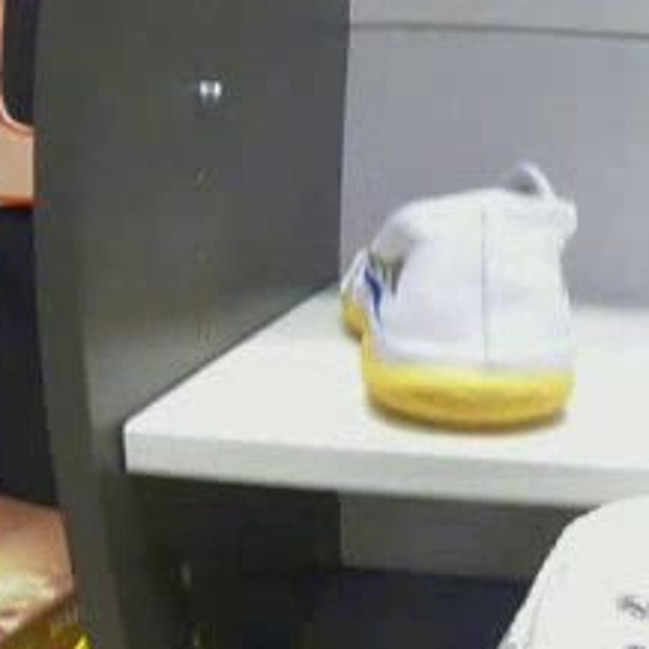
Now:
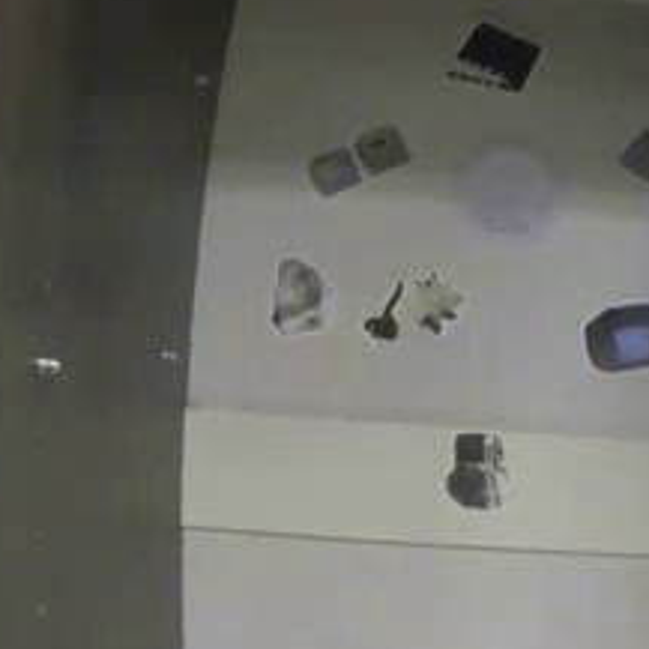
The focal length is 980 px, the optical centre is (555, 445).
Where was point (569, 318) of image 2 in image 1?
out of view
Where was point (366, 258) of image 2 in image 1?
out of view
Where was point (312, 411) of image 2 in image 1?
out of view
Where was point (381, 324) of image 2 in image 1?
out of view
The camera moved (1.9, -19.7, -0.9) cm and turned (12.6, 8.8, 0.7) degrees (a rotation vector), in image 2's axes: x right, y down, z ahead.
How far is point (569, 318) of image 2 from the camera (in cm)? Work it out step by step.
Match in image 1: out of view, so can't triangulate
Depth by eye ≈ 53.8 cm
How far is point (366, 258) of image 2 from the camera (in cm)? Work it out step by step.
Match in image 1: out of view, so can't triangulate
Depth by eye ≈ 52.0 cm
